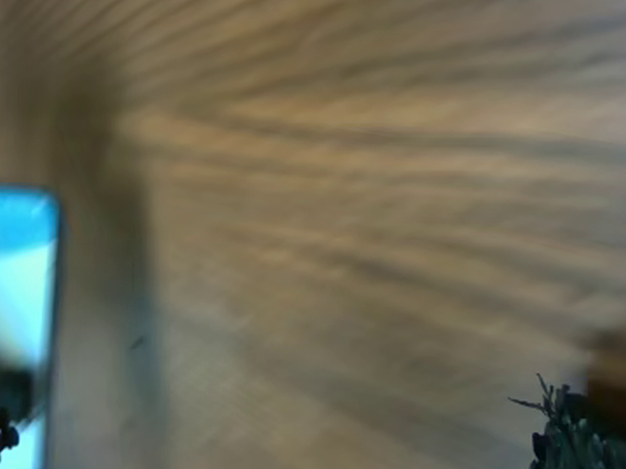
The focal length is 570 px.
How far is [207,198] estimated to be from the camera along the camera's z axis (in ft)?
0.579

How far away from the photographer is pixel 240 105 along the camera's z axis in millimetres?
155

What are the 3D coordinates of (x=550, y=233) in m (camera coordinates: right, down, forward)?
(0.042, 0.000, 0.103)

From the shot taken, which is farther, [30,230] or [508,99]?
[30,230]

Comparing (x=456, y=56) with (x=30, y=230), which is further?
(x=30, y=230)

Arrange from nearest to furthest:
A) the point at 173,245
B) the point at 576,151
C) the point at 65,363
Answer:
the point at 576,151 < the point at 173,245 < the point at 65,363

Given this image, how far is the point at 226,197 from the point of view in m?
0.169

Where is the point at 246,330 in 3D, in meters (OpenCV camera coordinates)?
(-0.021, 0.030, 0.177)

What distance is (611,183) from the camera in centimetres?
9.4

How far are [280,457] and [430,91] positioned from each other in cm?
12.3

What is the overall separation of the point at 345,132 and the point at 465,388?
2.44 inches

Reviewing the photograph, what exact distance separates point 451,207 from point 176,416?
15.7 centimetres

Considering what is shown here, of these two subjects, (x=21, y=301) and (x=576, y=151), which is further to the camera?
(x=21, y=301)

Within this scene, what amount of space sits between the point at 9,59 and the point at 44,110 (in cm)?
4.8

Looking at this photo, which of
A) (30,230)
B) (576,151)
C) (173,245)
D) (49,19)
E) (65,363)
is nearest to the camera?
(576,151)

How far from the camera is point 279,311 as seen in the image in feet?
0.533

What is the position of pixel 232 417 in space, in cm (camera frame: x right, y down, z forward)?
(-2.8, 6.3, 19.4)

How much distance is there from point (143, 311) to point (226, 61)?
11.6cm

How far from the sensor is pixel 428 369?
0.422ft

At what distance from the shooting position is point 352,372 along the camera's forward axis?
0.481 ft

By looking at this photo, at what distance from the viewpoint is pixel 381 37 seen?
0.387ft

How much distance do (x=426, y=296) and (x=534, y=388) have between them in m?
0.027

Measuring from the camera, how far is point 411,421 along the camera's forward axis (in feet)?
0.446
